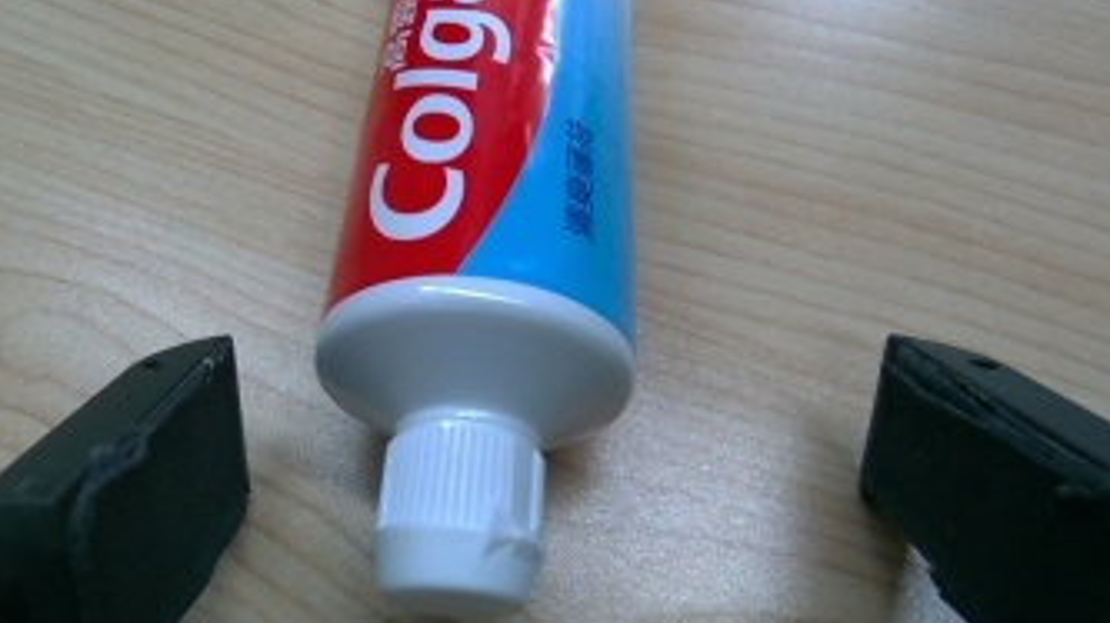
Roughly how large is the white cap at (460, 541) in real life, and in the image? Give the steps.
Physical span: about 2.0 cm
Edge pixels: (460, 418), (460, 614)
Span in pixels = 614 - 418 = 196 px
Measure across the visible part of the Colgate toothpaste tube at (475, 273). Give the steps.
Physical span: about 3.4 cm
Edge pixels: (335, 273), (631, 273)
Span in pixels = 631 - 335 = 296 px
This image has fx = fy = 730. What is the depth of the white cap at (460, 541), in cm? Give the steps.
Distance from the camera = focal length * physical span / span in pixels = 730 * 2.0 / 196 = 7.4 cm
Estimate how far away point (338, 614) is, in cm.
9.4
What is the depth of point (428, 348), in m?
0.07
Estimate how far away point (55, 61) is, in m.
0.14
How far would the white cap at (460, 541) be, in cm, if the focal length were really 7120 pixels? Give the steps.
Distance from the camera = focal length * physical span / span in pixels = 7120 * 2.0 / 196 = 72.7 cm
